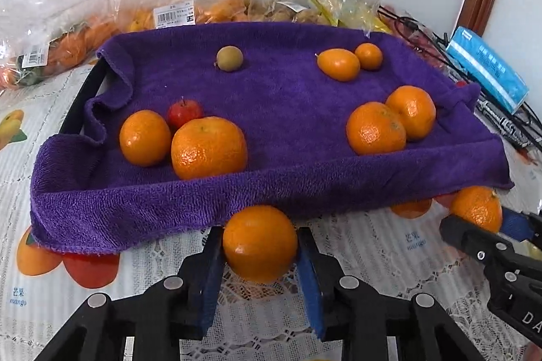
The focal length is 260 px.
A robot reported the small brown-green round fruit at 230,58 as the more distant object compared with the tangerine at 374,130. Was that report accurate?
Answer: yes
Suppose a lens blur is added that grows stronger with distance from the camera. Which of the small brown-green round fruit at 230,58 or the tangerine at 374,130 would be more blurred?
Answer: the small brown-green round fruit
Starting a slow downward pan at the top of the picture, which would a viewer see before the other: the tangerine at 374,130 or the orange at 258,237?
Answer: the tangerine
